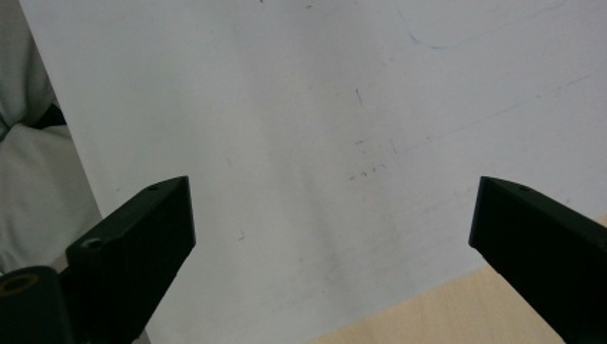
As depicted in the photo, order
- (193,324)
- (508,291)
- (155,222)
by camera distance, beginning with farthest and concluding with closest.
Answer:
(508,291) > (193,324) > (155,222)

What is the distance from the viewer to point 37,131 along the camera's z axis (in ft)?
1.327

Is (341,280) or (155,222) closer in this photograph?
(155,222)

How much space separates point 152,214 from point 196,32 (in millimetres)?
235

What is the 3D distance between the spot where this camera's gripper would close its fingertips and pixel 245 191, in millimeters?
161

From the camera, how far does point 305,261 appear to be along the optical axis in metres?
0.264

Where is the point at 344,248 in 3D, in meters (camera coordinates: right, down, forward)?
(0.035, 0.066, 0.267)

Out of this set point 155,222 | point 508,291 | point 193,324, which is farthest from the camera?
point 508,291

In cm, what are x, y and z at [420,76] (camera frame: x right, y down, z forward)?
(10.4, -8.5, 27.6)

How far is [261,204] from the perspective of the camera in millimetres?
263

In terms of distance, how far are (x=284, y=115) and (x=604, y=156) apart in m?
0.299

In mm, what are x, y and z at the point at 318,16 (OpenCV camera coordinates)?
(14, -136, 271)

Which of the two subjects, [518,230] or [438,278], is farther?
[438,278]

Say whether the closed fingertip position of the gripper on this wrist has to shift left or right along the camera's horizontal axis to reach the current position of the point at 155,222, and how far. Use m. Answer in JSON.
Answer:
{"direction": "left", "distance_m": 0.045}

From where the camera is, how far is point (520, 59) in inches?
11.18

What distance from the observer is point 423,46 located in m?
0.277

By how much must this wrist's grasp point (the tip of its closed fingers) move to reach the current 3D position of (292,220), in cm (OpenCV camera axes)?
(-1.7, 3.5, 15.2)

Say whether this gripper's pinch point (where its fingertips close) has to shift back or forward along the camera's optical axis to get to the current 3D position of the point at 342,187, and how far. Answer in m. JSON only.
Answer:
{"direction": "forward", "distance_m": 0.156}

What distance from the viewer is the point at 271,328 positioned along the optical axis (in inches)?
10.25

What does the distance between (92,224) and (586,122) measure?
544 mm

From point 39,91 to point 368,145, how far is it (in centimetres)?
46.2

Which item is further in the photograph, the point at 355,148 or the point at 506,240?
the point at 355,148

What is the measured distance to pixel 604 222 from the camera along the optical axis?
28.5 cm

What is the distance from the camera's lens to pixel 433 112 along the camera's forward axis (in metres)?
0.276

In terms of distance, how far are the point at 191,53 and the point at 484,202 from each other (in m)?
0.251

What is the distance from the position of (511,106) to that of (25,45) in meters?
0.563

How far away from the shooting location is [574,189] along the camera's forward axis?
0.284 meters
